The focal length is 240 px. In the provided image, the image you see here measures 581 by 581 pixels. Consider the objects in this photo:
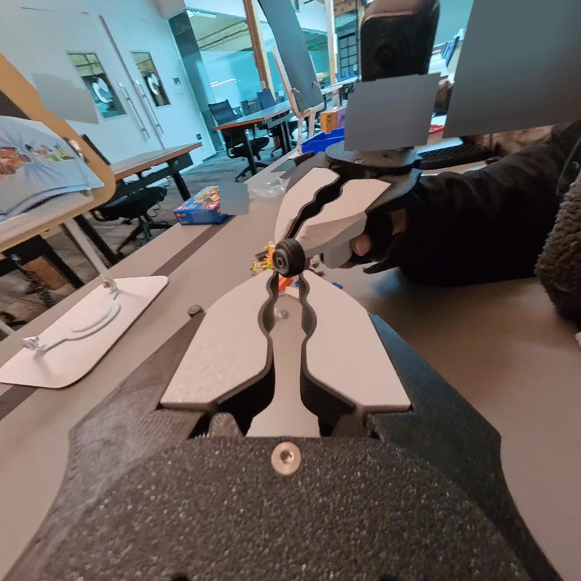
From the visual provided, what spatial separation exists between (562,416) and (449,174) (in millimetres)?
243

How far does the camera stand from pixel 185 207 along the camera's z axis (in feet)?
2.109

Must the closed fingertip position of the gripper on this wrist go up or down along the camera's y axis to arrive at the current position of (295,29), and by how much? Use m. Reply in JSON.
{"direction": "up", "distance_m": 1.030}

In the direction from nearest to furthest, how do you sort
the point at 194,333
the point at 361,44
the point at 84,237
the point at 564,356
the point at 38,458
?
the point at 194,333 < the point at 361,44 < the point at 564,356 < the point at 38,458 < the point at 84,237

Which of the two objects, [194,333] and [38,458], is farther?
[38,458]

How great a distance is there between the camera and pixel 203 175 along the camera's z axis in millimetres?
4696

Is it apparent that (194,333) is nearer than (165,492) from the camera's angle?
No

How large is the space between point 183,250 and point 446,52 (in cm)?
427.3

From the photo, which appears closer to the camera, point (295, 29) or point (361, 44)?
point (361, 44)

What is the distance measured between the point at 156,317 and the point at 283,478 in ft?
1.274

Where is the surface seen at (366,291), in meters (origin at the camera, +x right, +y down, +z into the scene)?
(0.100, 0.002, 0.323)

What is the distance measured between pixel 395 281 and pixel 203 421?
0.321 metres

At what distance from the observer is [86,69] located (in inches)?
146.91

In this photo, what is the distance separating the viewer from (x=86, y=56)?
3.712 m

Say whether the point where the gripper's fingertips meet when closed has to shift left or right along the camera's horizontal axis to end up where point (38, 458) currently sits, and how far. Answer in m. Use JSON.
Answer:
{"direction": "left", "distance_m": 0.246}

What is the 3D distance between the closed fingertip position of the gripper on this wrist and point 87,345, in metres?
0.369

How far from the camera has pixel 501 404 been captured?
0.633ft

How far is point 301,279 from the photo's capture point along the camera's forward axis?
0.389ft

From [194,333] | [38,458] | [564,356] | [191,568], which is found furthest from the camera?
[38,458]

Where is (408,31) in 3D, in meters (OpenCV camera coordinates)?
(0.071, -0.155, 0.146)

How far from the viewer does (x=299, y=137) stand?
106.9 cm

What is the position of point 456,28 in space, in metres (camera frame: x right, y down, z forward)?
(2.853, -4.499, 4.183)

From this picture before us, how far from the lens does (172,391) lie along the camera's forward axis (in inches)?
2.57

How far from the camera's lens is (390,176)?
17.9cm

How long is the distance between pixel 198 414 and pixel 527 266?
0.377m

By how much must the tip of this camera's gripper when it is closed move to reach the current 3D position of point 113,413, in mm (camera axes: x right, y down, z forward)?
(-42, 40, -84)

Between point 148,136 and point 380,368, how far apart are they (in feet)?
20.179
